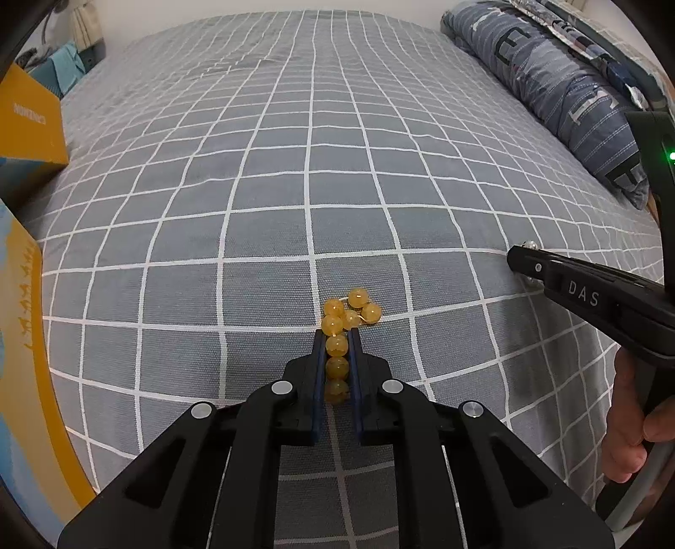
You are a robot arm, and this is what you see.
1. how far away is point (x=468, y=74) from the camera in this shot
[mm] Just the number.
481
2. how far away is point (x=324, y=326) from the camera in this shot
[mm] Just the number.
117
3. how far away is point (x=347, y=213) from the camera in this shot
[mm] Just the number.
158
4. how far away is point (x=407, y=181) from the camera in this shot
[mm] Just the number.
182
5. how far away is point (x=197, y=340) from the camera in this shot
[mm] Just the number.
112
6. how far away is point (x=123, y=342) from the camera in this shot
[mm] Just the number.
103
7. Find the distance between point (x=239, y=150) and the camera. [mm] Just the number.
185
